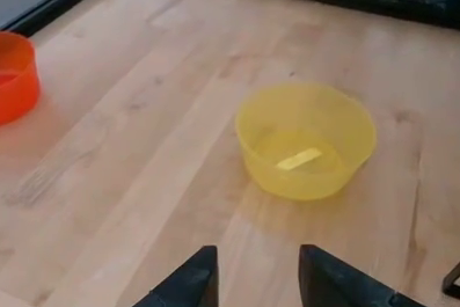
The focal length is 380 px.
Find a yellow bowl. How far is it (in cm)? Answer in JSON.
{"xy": [304, 125], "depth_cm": 36.7}
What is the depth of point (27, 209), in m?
0.313
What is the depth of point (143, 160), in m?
0.349
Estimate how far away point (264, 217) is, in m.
0.312
